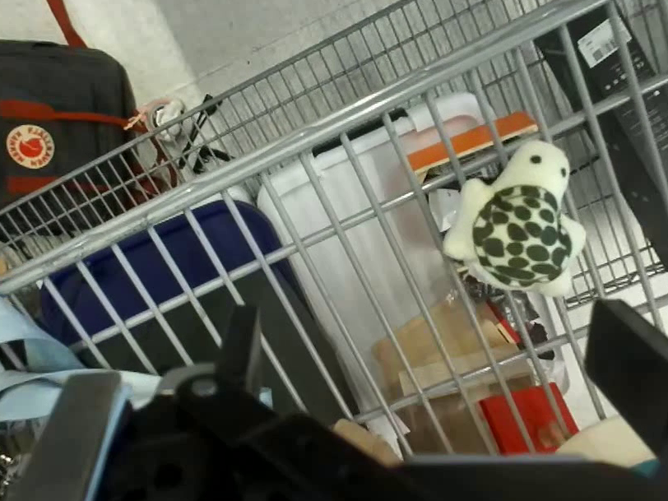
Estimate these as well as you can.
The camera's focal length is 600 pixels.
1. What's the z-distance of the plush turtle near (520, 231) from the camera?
~25.0 centimetres.
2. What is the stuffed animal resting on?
It is resting on the metal wire bars of a cart or basket.
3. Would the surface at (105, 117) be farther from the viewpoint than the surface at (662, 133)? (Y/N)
Y.
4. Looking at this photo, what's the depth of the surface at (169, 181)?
~101.8 centimetres.
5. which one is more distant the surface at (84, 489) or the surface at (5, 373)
The surface at (5, 373).
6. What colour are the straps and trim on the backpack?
Orange-red
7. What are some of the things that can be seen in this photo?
Plush turtle, wire cart, backpack, plastic bins, red item
